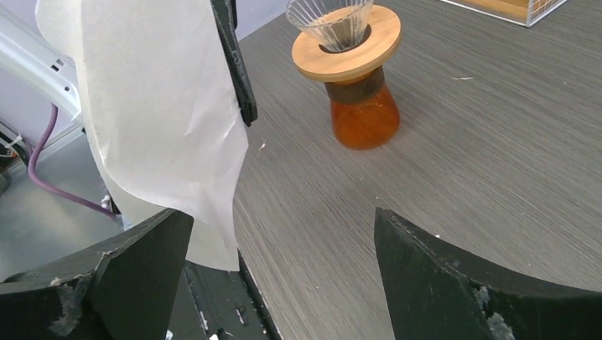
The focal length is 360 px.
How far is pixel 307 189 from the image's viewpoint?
0.47m

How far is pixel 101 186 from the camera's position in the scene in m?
0.61

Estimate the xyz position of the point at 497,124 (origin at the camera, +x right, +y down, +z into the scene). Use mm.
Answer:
(233, -54, 437)

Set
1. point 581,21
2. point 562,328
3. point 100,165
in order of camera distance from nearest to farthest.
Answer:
1. point 562,328
2. point 100,165
3. point 581,21

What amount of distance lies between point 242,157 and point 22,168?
0.79 m

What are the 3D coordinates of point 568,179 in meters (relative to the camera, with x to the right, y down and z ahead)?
(0.269, 0.010, 0.371)

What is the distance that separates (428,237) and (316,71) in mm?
295

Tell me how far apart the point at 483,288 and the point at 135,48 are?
11.9cm

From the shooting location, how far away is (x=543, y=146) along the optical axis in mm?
401

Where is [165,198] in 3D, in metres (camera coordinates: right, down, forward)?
(-0.051, 0.011, 0.134)

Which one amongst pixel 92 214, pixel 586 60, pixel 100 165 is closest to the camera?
pixel 100 165

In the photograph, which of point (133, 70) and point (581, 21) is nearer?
point (133, 70)

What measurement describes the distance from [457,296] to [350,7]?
15.02 inches

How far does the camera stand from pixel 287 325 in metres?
0.37

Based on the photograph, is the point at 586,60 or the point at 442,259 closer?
the point at 442,259

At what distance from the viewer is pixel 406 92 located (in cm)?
51.6

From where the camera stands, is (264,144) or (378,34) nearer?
(378,34)

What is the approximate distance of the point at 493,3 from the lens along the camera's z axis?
1.812 ft

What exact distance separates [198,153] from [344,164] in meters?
0.34

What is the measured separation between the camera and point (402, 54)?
56.8 cm

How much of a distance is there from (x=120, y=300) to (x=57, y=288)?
0.03 metres

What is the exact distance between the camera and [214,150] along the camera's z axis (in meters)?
0.16

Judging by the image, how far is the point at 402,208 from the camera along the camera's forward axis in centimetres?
41.0
